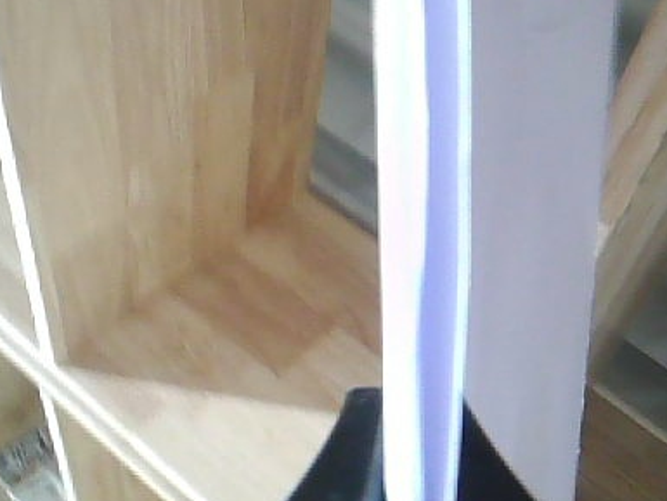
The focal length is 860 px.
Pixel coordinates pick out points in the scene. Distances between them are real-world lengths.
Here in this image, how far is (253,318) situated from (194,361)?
2.51 inches

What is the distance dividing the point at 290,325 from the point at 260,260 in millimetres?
73

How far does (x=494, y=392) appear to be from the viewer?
0.160 metres

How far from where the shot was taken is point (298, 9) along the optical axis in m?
0.668

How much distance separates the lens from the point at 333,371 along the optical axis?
2.338 ft

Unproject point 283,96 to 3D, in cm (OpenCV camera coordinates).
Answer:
(-4.2, -12.9, 71.9)

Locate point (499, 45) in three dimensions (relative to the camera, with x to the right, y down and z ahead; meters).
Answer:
(0.020, -0.025, 0.104)

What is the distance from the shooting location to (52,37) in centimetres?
49.9

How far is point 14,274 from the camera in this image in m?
0.739

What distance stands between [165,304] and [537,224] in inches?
24.27

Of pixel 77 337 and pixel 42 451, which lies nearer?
pixel 77 337

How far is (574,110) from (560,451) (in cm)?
13.0

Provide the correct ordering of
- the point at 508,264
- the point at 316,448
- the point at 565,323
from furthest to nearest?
1. the point at 316,448
2. the point at 565,323
3. the point at 508,264

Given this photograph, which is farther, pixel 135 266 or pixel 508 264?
pixel 135 266

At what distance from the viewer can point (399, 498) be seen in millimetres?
95

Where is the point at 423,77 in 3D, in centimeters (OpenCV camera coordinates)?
(0.9, -1.8, 8.6)

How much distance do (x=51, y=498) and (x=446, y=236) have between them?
1172 mm

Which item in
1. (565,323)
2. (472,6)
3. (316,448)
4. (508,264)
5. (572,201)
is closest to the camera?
(472,6)

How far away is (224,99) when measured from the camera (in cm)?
65.8

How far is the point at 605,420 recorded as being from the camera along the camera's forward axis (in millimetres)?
729

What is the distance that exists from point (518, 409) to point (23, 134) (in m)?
0.420

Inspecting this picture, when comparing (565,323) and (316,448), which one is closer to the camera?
(565,323)

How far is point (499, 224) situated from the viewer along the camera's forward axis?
0.117 m
